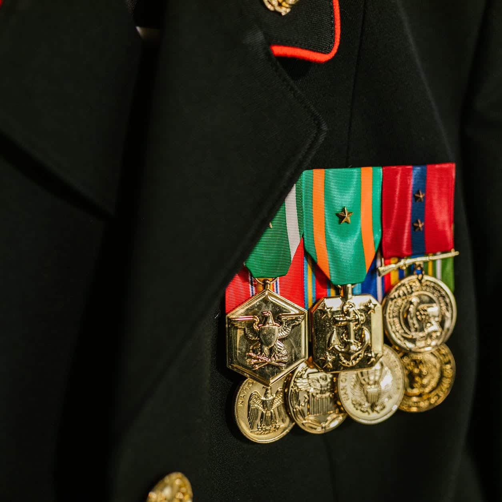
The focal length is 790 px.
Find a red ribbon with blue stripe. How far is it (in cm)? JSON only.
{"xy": [417, 209], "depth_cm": 33.9}
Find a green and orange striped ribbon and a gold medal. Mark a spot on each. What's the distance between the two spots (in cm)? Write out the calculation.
Green and orange striped ribbon: pixel (330, 228), depth: about 32.3 cm
Gold medal: pixel (267, 337), depth: about 31.1 cm
Offset in the image plane: about 5.0 cm
Depth offset = 32.3 - 31.1 = 1.2 cm
Straight-line distance = sqrt(offset in the image plane^2 + depth offset^2) = sqrt(5.0^2 + 1.2^2) = 5.1 cm
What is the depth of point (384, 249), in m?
0.337
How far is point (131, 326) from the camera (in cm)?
27.2
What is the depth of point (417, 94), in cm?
33.3
